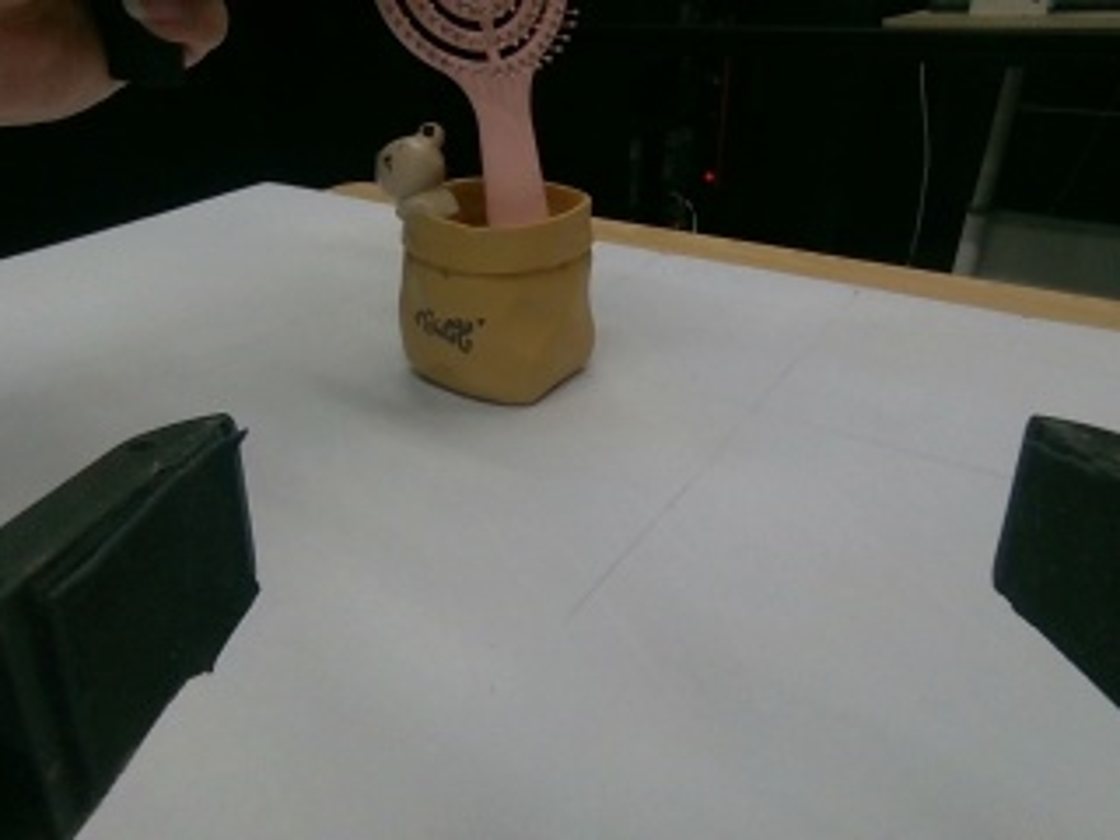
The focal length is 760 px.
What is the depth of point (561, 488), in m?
0.269
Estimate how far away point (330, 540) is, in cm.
24.9
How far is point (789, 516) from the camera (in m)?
0.249
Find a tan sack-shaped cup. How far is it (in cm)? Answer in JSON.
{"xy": [495, 285], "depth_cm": 29.1}
